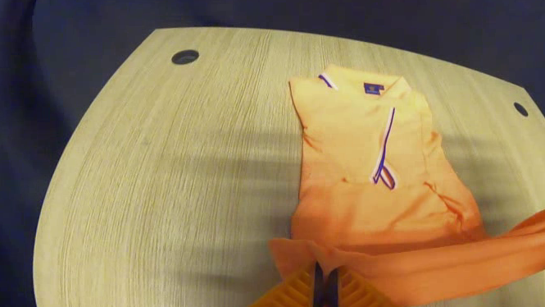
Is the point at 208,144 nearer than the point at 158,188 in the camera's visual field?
No

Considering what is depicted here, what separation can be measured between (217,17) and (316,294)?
0.633 m

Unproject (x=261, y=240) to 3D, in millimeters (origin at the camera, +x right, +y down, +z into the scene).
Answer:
(-15, 109, 280)

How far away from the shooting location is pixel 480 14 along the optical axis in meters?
0.369

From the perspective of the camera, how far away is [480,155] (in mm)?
358

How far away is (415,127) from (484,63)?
44.5cm

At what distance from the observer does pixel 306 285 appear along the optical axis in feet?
0.380

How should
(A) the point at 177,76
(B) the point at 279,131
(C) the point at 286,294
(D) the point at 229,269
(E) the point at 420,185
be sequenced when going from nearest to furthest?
(C) the point at 286,294
(D) the point at 229,269
(E) the point at 420,185
(B) the point at 279,131
(A) the point at 177,76

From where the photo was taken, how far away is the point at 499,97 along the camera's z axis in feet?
1.596

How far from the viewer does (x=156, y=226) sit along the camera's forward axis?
28.5 centimetres

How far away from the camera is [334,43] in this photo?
21.96 inches

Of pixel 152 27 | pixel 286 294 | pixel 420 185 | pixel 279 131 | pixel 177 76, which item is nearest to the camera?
pixel 286 294

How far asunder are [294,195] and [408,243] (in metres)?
0.155

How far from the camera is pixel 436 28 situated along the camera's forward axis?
1.507 feet

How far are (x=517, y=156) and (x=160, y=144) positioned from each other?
0.656 meters

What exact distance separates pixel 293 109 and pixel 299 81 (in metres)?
0.072

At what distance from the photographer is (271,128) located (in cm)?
38.4

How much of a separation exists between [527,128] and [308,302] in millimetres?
705

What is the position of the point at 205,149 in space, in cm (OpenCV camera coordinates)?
(-9.4, -0.6, 35.6)

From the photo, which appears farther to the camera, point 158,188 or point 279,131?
point 279,131

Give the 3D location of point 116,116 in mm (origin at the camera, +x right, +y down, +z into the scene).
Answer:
(-274, -72, 395)

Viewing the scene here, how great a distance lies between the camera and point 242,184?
1.063ft
